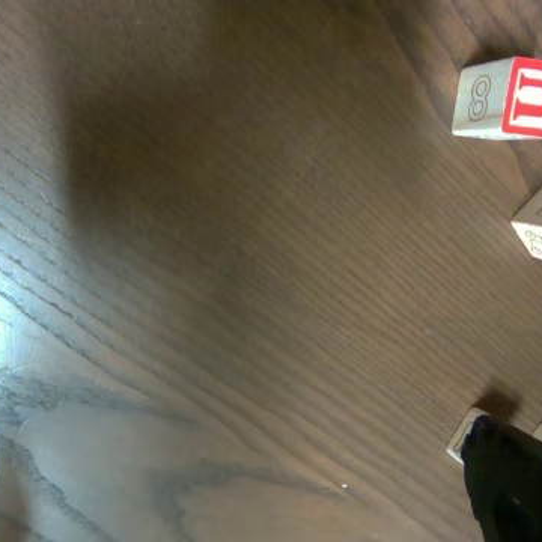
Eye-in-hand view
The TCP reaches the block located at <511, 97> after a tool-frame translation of 11.9 cm to the right, 4.9 cm up and 14.1 cm forward.
